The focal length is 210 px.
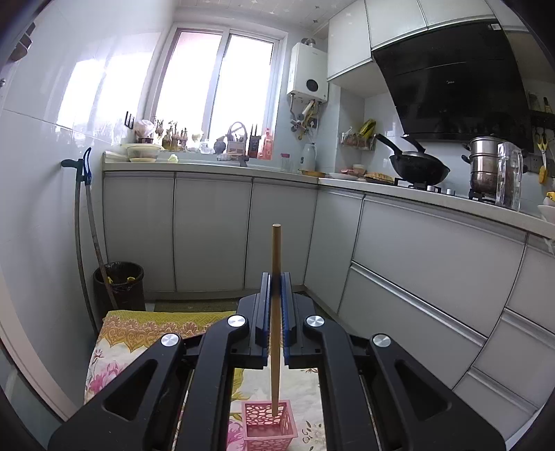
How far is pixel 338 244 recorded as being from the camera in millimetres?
1081

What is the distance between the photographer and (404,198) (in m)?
0.701

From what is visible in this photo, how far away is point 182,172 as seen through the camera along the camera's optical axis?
950mm

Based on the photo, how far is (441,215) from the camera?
0.556 metres

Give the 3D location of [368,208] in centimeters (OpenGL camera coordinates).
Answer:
(40.2, 8.2, -88.5)

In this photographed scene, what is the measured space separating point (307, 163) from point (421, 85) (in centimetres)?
107.9

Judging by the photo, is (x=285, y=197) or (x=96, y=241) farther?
(x=285, y=197)

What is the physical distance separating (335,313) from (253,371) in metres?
0.761

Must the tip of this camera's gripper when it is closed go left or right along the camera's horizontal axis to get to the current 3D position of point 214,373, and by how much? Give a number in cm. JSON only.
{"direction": "left", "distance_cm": 1.8}

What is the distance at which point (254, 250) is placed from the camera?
1199 millimetres

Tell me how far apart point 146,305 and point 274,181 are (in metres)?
1.021

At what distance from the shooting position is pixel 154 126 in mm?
1275

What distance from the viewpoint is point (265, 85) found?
1.617 m

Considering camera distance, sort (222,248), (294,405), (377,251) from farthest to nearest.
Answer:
(222,248), (377,251), (294,405)

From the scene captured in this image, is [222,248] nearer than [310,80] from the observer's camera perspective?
Yes

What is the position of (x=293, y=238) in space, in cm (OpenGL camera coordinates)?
(9.5, -6.7, -127.6)

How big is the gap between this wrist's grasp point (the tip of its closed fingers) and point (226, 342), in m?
0.068

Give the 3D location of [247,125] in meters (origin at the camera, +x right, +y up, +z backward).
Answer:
(-0.257, 0.851, -1.650)

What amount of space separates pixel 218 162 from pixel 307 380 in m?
1.425

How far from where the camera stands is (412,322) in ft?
2.045

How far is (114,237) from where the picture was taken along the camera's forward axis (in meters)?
0.873

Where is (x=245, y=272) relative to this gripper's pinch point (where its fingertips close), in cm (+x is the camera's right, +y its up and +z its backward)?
(-18.6, -22.9, -108.1)

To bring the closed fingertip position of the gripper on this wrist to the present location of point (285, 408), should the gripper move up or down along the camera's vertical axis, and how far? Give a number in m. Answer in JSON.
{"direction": "down", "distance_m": 0.257}

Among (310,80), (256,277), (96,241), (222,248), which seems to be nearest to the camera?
(96,241)

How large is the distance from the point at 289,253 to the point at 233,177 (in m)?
0.558

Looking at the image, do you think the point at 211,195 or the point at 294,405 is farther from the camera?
the point at 211,195

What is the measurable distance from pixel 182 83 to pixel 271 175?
123.0cm
